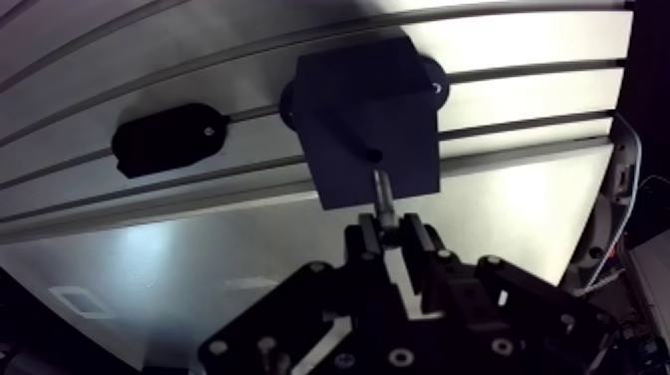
Measured from the camera, the farther of pixel [166, 178] and the bolt at [381, 190] is pixel [166, 178].
Measured from the camera, the farther of pixel [457, 160] and pixel [536, 39] is pixel [457, 160].
Measured from the camera, the farther of pixel [89, 220] and pixel [577, 42] is pixel [89, 220].
Measured from the camera, the farther of pixel [92, 247] and pixel [467, 319] is pixel [92, 247].
Pixel [92, 247] and the bolt at [381, 190] are 35.6 cm apart.
